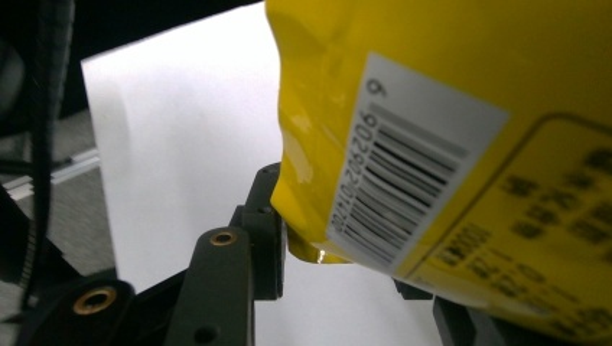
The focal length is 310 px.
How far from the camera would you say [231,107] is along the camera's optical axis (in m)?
0.271

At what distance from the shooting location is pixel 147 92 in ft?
0.961

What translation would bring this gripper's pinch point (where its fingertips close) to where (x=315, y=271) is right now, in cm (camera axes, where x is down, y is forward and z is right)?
(5.3, 7.5, -0.3)

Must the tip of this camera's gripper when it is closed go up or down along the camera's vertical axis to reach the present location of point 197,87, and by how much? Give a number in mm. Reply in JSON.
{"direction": "up", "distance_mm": 86}

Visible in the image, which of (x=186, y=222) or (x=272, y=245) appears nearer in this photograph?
(x=272, y=245)

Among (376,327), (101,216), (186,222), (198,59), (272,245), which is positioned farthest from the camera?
(101,216)

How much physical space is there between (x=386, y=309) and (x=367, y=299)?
11 millimetres

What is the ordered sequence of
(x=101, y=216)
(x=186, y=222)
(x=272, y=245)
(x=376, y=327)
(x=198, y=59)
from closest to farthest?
(x=272, y=245) → (x=376, y=327) → (x=186, y=222) → (x=198, y=59) → (x=101, y=216)

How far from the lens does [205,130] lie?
0.259m

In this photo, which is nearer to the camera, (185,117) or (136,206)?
(136,206)

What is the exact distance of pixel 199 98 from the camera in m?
0.281

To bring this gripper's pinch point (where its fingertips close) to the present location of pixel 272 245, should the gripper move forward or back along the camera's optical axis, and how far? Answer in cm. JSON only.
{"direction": "back", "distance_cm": 3.0}

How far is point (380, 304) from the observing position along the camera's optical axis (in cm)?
17.3

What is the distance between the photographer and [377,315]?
171mm

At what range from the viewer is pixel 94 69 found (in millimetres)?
319

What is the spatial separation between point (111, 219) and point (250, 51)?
0.198 m

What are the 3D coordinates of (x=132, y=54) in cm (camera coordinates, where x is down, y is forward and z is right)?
(-12.5, 32.8, -18.2)

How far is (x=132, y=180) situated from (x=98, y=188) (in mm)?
1004

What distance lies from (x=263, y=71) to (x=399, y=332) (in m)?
0.238

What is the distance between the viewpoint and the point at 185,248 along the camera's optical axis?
20.3cm

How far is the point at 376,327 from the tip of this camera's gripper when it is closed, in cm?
9.9

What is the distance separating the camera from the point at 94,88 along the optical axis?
30.4 cm

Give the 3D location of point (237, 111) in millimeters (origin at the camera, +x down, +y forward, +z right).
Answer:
(-52, 268, -58)

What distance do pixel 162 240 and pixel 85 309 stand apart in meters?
0.161

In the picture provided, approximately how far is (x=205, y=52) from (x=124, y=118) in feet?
0.340

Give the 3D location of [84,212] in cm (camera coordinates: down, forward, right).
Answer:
(13.1, 101.6, -72.1)

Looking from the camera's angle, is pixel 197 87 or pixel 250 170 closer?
pixel 250 170
